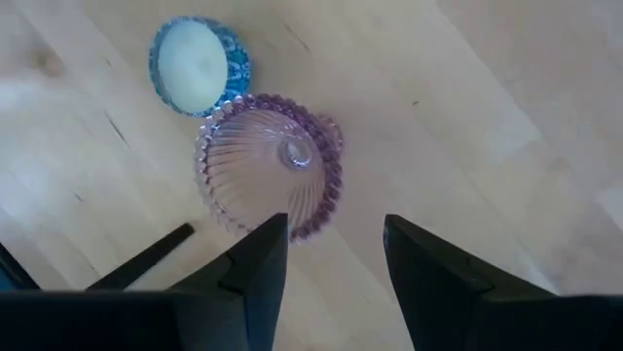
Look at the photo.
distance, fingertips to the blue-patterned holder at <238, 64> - 13.2 centimeters
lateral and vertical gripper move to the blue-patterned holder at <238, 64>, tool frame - left by 5.4 centimeters, then up by 5.1 centimeters
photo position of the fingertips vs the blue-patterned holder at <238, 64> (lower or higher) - lower
